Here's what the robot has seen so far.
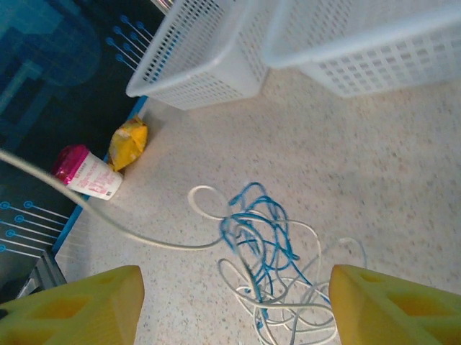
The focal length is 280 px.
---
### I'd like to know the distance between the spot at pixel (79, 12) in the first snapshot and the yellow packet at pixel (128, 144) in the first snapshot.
37.0 cm

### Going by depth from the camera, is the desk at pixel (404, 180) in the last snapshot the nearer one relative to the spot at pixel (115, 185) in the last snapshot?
Yes

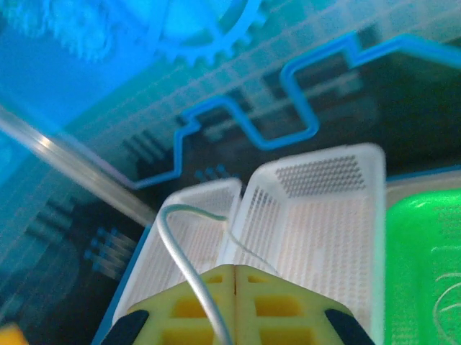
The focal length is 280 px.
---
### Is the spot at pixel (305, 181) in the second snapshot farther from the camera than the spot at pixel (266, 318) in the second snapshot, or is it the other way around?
The spot at pixel (305, 181) in the second snapshot

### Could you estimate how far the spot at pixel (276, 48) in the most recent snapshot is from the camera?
41.3 cm

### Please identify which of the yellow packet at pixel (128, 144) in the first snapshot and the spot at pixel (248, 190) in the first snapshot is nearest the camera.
The spot at pixel (248, 190) in the first snapshot

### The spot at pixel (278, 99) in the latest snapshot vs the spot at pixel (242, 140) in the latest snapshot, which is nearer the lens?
The spot at pixel (278, 99) in the latest snapshot

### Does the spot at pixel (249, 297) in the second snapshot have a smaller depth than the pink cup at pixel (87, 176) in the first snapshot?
Yes

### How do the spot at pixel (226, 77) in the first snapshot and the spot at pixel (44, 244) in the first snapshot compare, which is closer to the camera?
The spot at pixel (226, 77) in the first snapshot

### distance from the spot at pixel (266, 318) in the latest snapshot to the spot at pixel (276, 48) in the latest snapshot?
41.8 cm

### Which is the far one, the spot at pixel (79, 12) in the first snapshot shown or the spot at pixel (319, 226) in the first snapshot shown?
The spot at pixel (79, 12) in the first snapshot shown

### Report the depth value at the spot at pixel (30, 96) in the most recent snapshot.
64.3 cm

